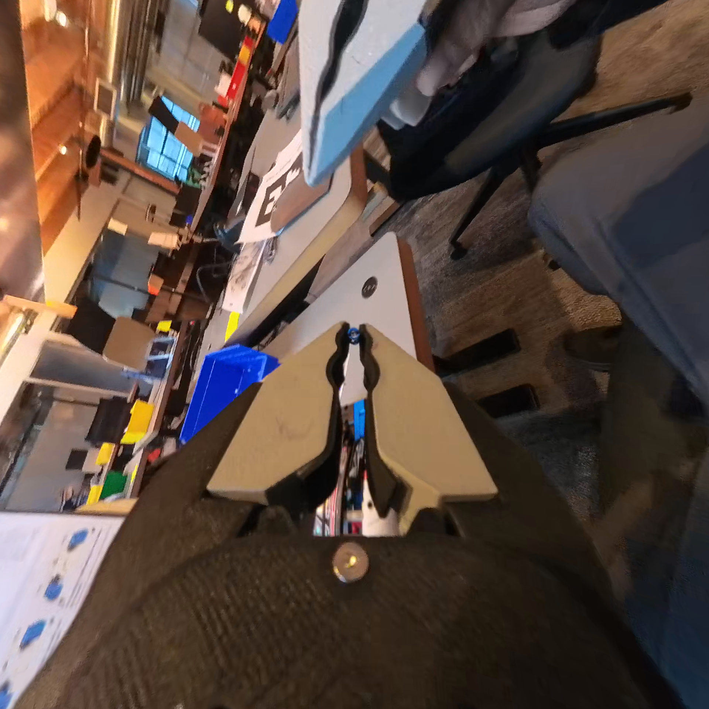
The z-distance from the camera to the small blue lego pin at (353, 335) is 135 millimeters.
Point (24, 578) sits 529 millimeters from the camera.
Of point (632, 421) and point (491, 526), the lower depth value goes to point (491, 526).
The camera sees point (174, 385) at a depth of 1890 millimeters.
